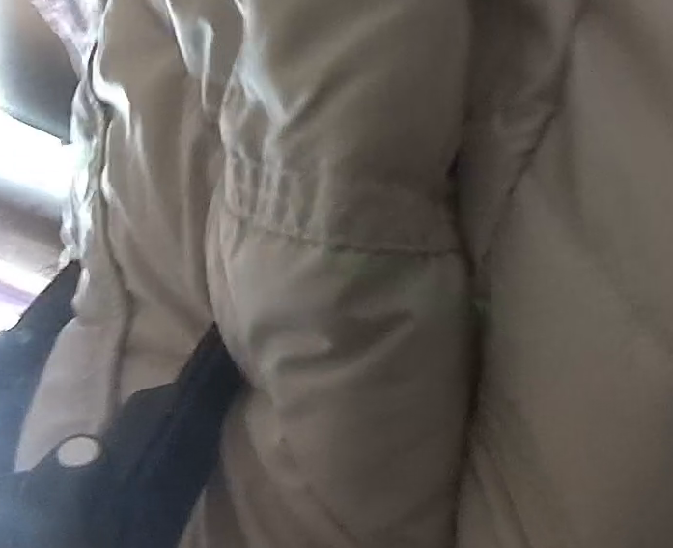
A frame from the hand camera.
### in the picture how much farther away the point at <64, 121> is than the point at <70, 11>
21.0 inches.

### in the picture how much farther away the point at <29, 77> is than the point at <322, 3>
39.5 inches.

### How far away does the point at <20, 103> sit from the point where this was shot?
42.8 inches.

### How far is the point at <42, 107> away from the point at <20, 103>?
2.0 inches.

### I'm wondering how far the point at <29, 77> is from the point at <322, 3>.
49.1 inches.

### Where along the depth axis is the point at <42, 107>, counting from the camera?
43.5 inches.

